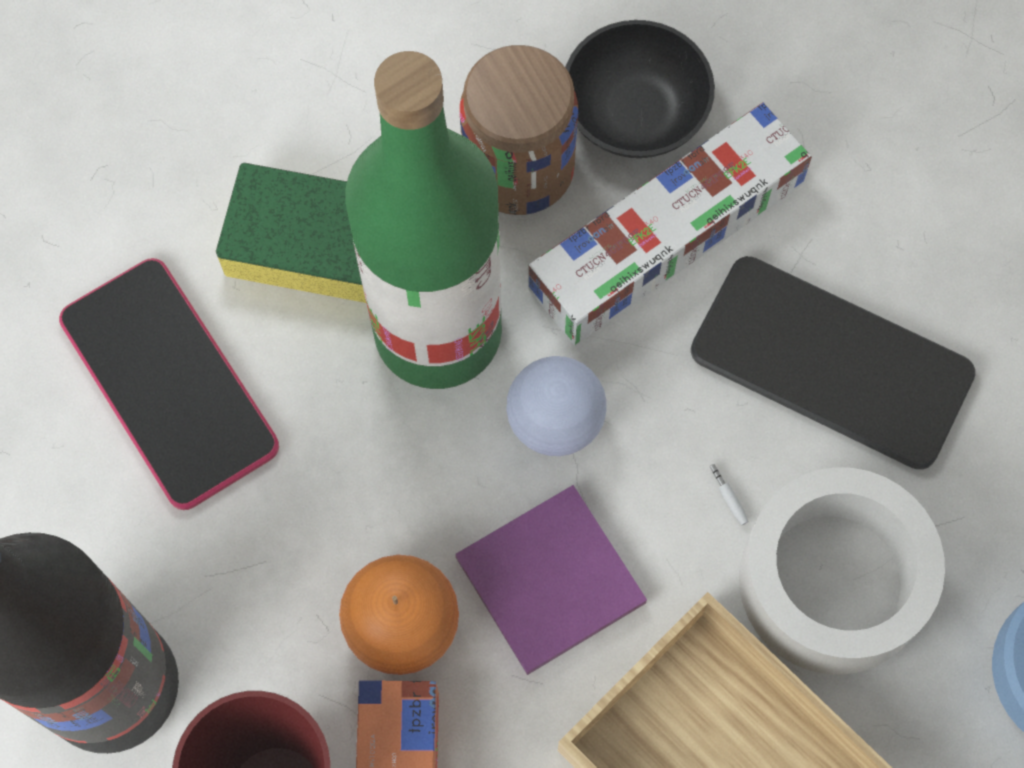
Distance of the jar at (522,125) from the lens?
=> Estimated at 1.027 metres.
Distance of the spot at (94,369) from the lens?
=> Estimated at 1.075 metres.
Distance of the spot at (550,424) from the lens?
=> Estimated at 1.019 metres.
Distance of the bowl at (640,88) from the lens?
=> Estimated at 1.139 metres.
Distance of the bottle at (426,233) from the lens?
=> Estimated at 0.889 metres.
